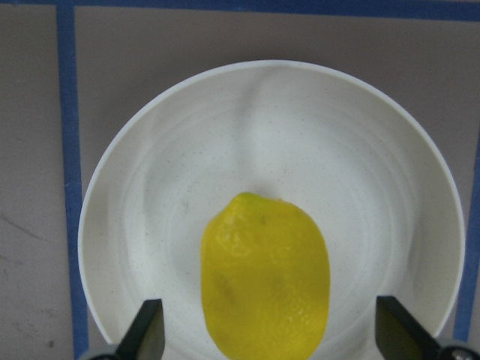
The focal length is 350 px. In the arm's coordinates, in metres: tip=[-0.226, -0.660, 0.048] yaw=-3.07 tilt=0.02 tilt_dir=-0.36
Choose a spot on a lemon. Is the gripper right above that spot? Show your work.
Lemon: at (265, 270)
Going straight down, the gripper lands at: (267, 305)
Offset right in the picture ≈ 0.000 m
Offset up in the picture ≈ 0.023 m
Picture right, in the arm's axes = (cos(yaw), sin(yaw)) = (cos(-3.07), sin(-3.07)) = (-0.997, -0.072)
Picture up, in the arm's axes = (-sin(yaw), cos(yaw)) = (0.072, -0.997)
Move = offset right × picture right + offset up × picture up = 0.000 × (-0.997, -0.072) + 0.023 × (0.072, -0.997) = (0.002, -0.023) m
Goal = tip + move = (-0.226, -0.660) + (0.002, -0.023) = (-0.224, -0.683) m
Length of the move = √(0.002² + (-0.023)²) = 0.023 m
Lined up (within 0.02 m)? 0.023 ≥ 0.02, so no
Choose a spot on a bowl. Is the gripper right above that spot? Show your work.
Bowl: at (302, 134)
Going straight down, the gripper lands at: (267, 305)
Offset right in the picture ≈ 0.023 m
Offset up in the picture ≈ 0.079 m
Picture right, in the arm's axes = (cos(yaw), sin(yaw)) = (cos(-3.07), sin(-3.07)) = (-0.997, -0.072)
Picture up, in the arm's axes = (-sin(yaw), cos(yaw)) = (0.072, -0.997)
Move = offset right × picture right + offset up × picture up = 0.023 × (-0.997, -0.072) + 0.079 × (0.072, -0.997) = (-0.017, -0.080) m
Goal = tip + move = (-0.226, -0.660) + (-0.017, -0.080) = (-0.243, -0.740) m
Length of the move = √((-0.017)² + (-0.080)²) = 0.082 m
Lined up (within 0.02 m)? 0.082 ≥ 0.02, so no
